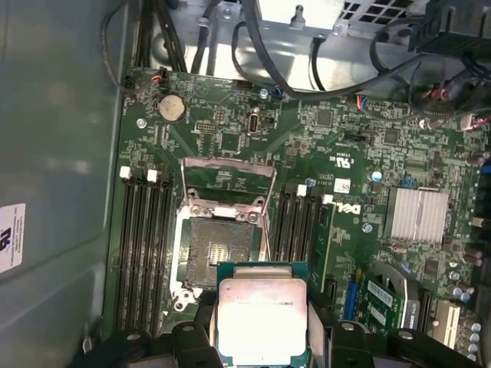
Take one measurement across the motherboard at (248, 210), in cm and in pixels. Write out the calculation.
Actual size ≈ 30.2 cm
Endpoints: (113, 202), (470, 224)
Size in pixels = √((470 - 113)² + (224 - 202)²) = 358 px
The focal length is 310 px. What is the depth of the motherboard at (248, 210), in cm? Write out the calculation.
Depth = focal length × actual size / size in pixels = 310 × 30.2 / 358 = 26.2 cm
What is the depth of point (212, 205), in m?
0.24
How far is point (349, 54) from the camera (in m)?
0.26
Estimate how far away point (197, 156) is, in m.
0.25
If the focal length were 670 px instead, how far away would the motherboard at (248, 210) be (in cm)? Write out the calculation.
Depth = focal length × actual size / size in pixels = 670 × 30.2 / 358 = 56.5 cm
